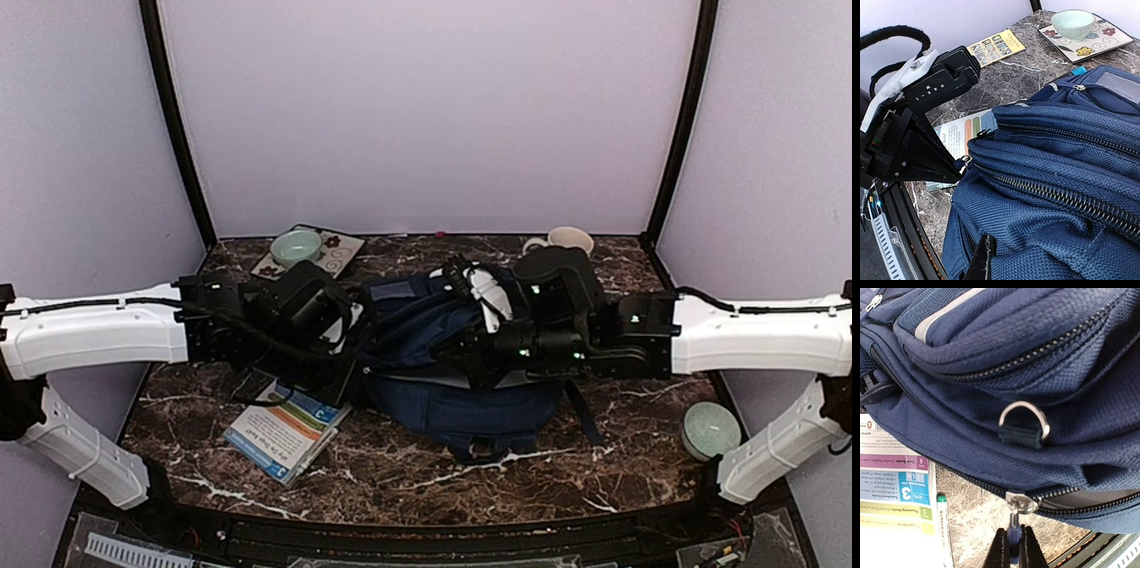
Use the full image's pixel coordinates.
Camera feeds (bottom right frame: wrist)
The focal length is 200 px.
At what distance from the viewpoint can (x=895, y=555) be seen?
19.5 cm

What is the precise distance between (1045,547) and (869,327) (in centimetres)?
31.3

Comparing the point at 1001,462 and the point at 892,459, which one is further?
the point at 892,459

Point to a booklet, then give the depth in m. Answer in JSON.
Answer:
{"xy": [881, 486], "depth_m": 0.203}

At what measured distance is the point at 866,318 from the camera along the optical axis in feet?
0.436

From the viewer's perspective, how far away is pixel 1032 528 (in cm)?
23.0

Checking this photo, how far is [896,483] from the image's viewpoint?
0.677 feet

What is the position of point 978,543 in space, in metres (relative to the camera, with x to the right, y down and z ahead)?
(-0.029, 0.143, 0.219)

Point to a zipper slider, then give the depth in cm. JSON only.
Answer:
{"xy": [1021, 503], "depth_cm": 7.1}

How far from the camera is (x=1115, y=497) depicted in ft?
0.213

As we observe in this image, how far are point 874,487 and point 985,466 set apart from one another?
0.650 ft

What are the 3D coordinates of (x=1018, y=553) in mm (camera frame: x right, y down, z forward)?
(8, 55, 75)

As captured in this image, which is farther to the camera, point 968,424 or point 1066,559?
point 1066,559

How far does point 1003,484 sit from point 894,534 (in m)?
0.209

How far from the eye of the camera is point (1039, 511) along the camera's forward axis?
72 millimetres

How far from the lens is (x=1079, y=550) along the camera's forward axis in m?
0.239

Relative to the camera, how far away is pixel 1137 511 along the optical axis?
2.71 inches

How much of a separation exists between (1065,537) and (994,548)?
0.214 meters

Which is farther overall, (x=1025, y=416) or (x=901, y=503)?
(x=901, y=503)

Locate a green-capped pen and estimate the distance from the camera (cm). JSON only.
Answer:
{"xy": [942, 527], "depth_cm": 20.7}
